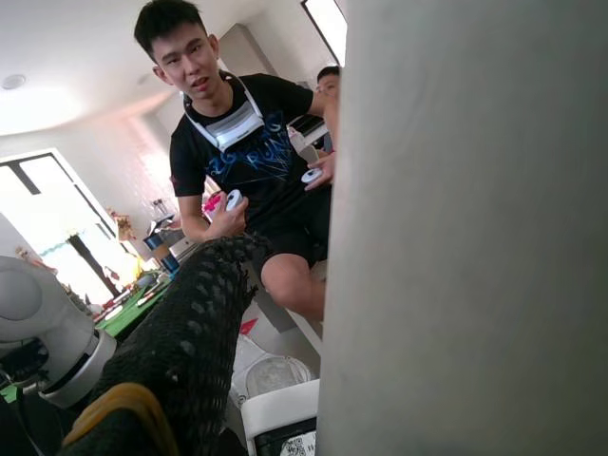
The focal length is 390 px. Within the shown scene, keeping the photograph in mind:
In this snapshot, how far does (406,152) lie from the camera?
0.05 meters

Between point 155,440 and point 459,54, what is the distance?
0.07m

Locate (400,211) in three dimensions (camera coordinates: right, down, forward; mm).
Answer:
(13, -1, 52)

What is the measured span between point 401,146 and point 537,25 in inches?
0.78

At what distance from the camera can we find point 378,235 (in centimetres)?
5.5

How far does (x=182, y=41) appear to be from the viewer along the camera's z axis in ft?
3.12

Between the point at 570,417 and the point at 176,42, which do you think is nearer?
the point at 570,417

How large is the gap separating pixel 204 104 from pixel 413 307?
1.17 meters

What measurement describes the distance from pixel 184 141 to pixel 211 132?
88 mm

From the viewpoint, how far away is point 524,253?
0.04 metres

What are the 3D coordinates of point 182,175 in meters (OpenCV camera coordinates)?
(-0.389, -0.146, 1.230)

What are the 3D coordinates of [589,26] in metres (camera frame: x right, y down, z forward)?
(0.032, -0.022, 0.043)

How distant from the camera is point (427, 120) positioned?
0.05m

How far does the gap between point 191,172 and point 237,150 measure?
16.4 centimetres

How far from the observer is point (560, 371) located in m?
0.05

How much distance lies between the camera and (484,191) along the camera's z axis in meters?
0.05

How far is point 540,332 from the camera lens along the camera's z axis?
0.149 feet

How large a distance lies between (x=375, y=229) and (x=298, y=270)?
1024mm

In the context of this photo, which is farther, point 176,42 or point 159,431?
point 176,42

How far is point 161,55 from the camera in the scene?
96.1cm

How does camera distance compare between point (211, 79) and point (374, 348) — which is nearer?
point (374, 348)
